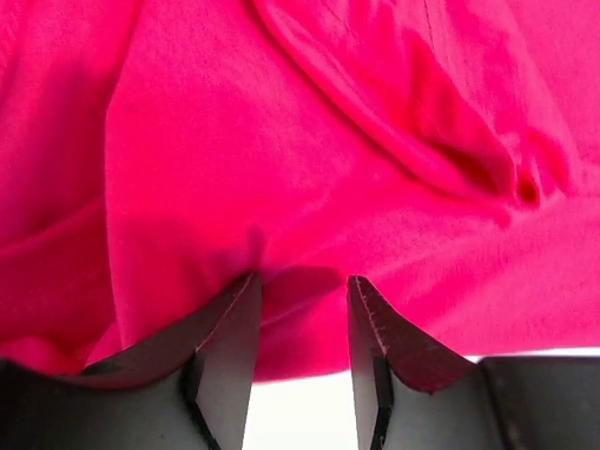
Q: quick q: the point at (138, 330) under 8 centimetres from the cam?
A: no
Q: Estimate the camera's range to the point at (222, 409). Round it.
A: 10 centimetres
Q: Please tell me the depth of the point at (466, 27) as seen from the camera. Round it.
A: 15 centimetres
